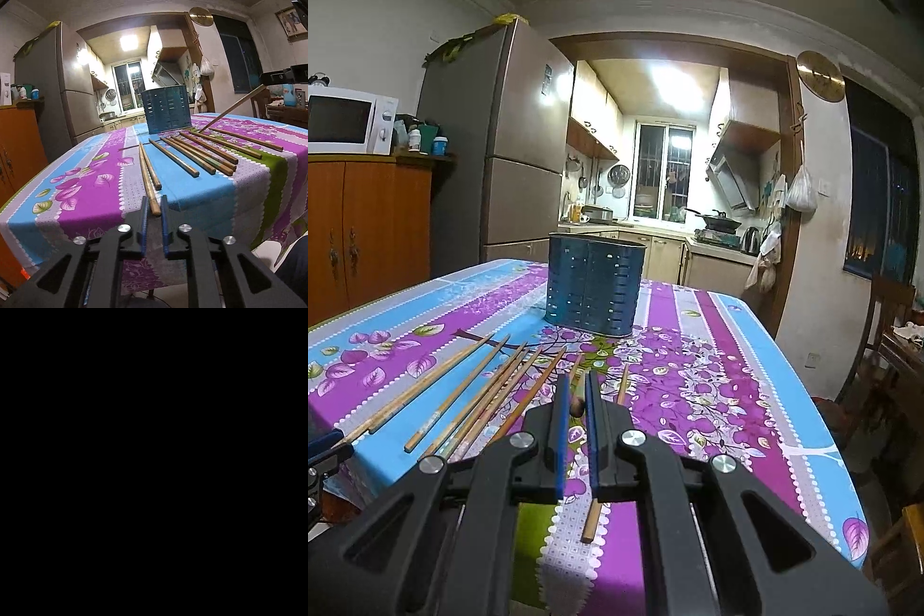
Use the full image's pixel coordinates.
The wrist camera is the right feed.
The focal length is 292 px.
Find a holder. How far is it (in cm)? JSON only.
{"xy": [593, 288], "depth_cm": 42.7}
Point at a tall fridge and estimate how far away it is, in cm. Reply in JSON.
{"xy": [495, 156], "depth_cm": 95.3}
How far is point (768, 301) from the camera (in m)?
1.46
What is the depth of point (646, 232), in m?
3.15
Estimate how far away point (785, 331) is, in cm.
132.9
